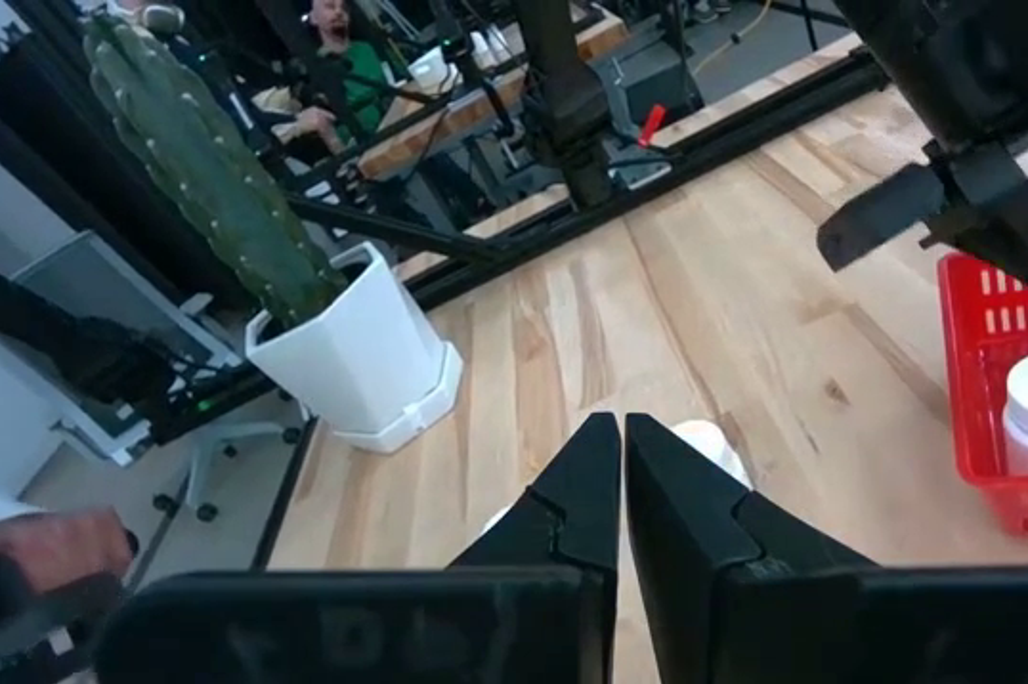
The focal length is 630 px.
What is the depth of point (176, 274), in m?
3.25
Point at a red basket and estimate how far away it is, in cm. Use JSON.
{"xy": [1004, 323], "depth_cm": 33.8}
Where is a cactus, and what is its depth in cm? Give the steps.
Location: (176, 127)
Edges: (169, 194), (242, 135)
Apparent size = sqrt((242 - 169)^2 + (194 - 135)^2) = 94 px
True size ≈ 6.4 cm
Depth = focal length * true size / apparent size = 630 * 6.4 / 94 = 42.9 cm
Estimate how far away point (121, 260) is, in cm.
208.8
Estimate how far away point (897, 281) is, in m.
0.42
